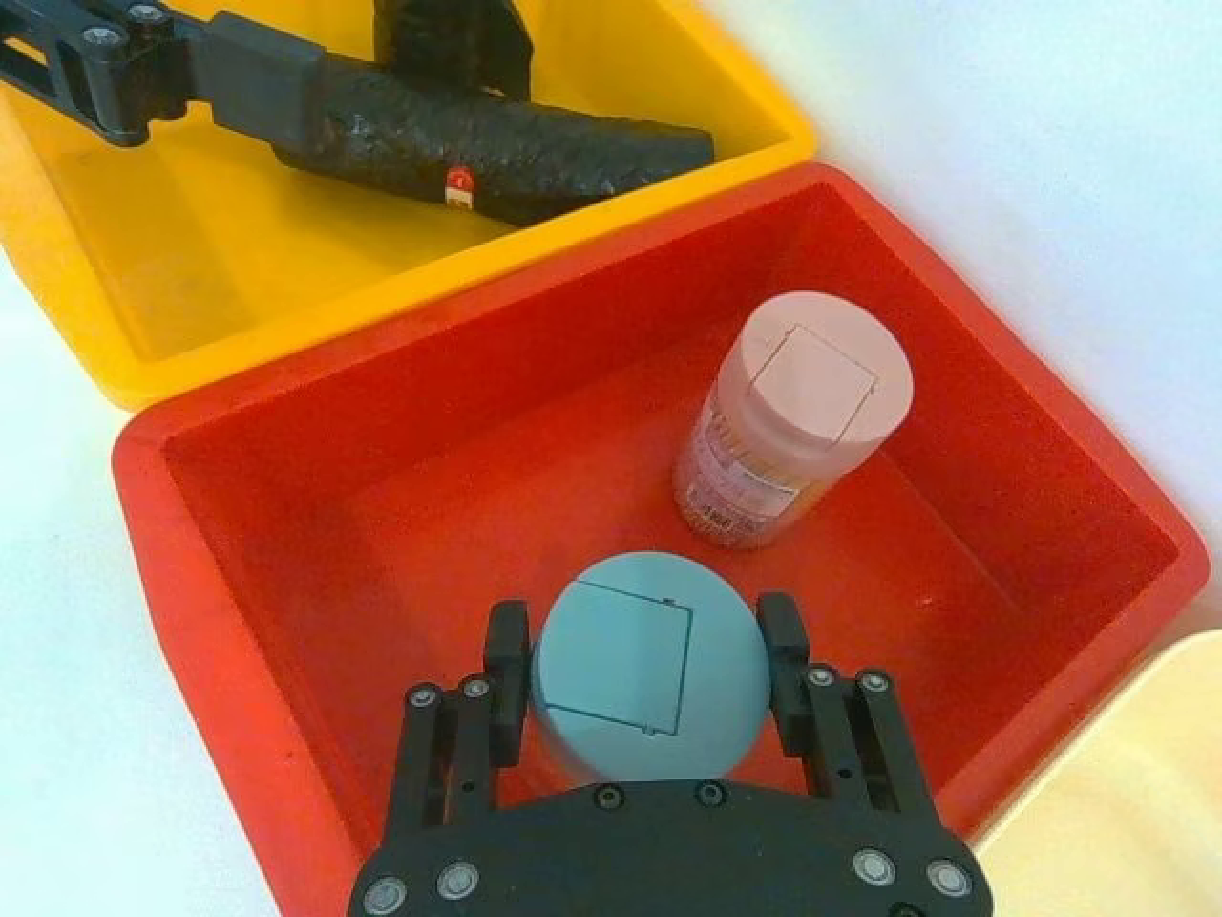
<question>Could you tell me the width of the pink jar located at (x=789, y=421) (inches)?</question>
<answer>about 1.8 inches</answer>
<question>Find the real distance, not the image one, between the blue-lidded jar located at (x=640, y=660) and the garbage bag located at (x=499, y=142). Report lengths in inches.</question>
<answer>about 8.2 inches</answer>
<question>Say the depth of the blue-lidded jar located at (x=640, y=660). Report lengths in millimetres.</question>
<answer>about 153 millimetres</answer>
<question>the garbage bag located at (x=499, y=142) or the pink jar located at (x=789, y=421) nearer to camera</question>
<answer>the pink jar</answer>
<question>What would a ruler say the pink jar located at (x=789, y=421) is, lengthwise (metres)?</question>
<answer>about 0.086 metres</answer>
